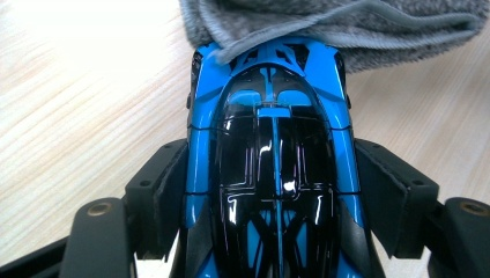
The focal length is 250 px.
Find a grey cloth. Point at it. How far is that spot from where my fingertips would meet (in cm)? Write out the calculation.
Where the fingertips would meet: at (266, 155), depth ≈ 11.4 cm
Grey cloth: at (390, 31), depth ≈ 12.3 cm
Forward = object depth - fingertip depth = 12.3 - 11.4 = 0.9 cm
Right of the fingertips ≈ 6.2 cm
Down from the fingertips ≈ -6.0 cm
Straight-line distance = √(forward² + right² + down²) = √(0.9² + 6.2² + (-6.0)²) = 8.7 cm
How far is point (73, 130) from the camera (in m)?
0.178
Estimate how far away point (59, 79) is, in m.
0.197
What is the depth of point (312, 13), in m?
0.099
